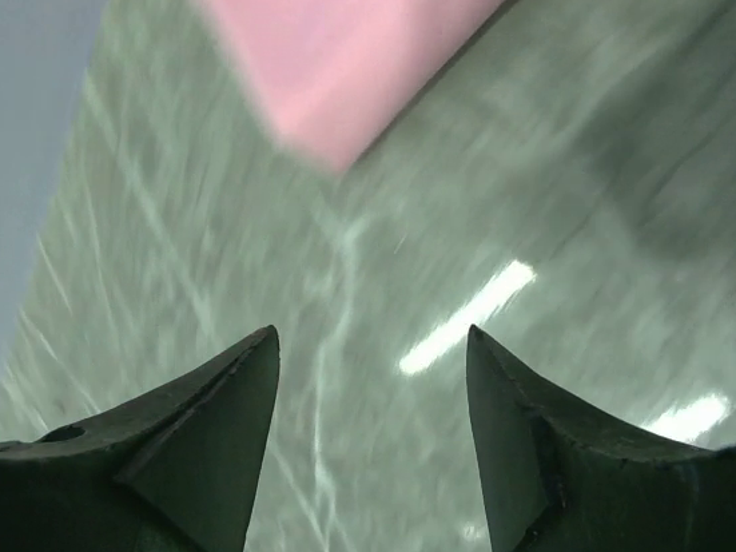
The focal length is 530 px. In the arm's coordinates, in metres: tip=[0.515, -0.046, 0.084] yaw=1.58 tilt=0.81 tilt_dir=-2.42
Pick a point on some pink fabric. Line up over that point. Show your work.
Pink fabric: at (334, 40)
Where the gripper would land: (481, 281)
Offset right in the picture: about -0.049 m
Offset up in the picture: about 0.087 m
Picture right, in the arm's axes = (cos(yaw), sin(yaw)) = (cos(1.58), sin(1.58)) = (-0.009, 1.000)
Picture up, in the arm's axes = (-sin(yaw), cos(yaw)) = (-1.000, -0.009)
Move = offset right * picture right + offset up * picture up = -0.049 * (-0.009, 1.000) + 0.087 * (-1.000, -0.009) = (-0.087, -0.050) m
New position = tip + move = (0.515, -0.046) + (-0.087, -0.050) = (0.428, -0.096) m
Distance to move = sqrt((-0.087)^2 + (-0.050)^2) = 0.100 m
Lined up to begin with (within 0.02 m)? 0.100 >= 0.02, so no
